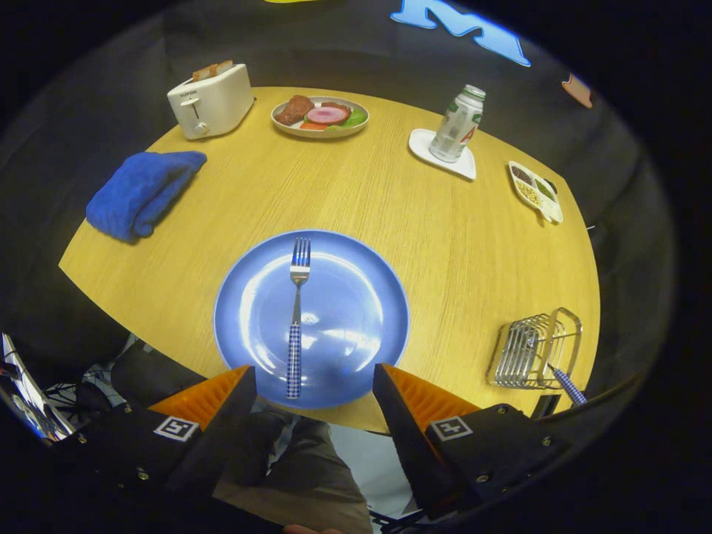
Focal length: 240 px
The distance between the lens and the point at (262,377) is 7.1 in.
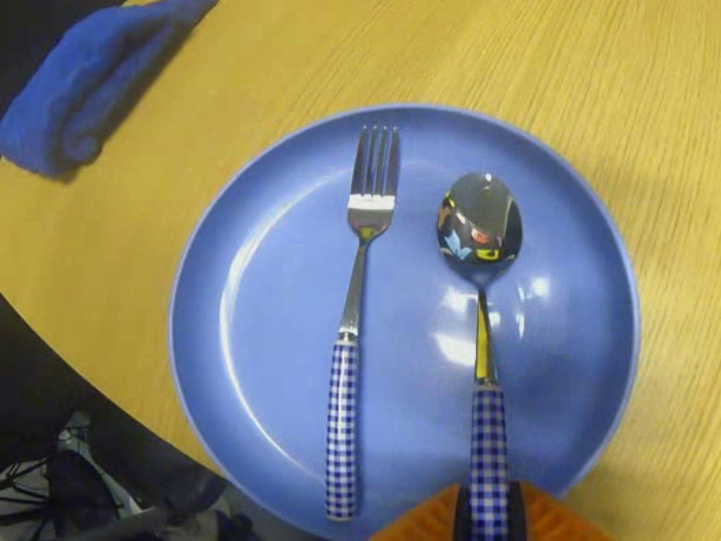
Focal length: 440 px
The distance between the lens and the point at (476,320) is 6.3 in.
